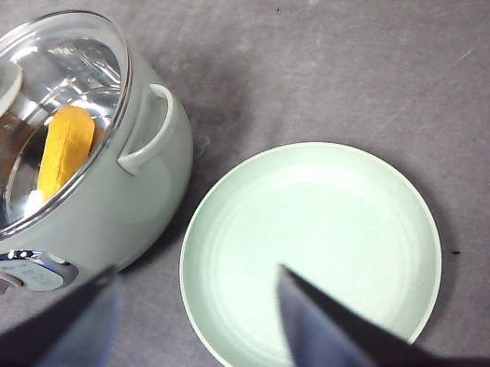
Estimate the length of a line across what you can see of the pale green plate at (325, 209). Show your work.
Actual span ≈ 19.9 cm
Opposite edges: (187, 314), (426, 206)
Span in pixels = √((426 - 187)² + (314 - 206)²) = 262 px
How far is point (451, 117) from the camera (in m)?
0.350
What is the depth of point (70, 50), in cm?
43.2
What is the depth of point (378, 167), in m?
0.333
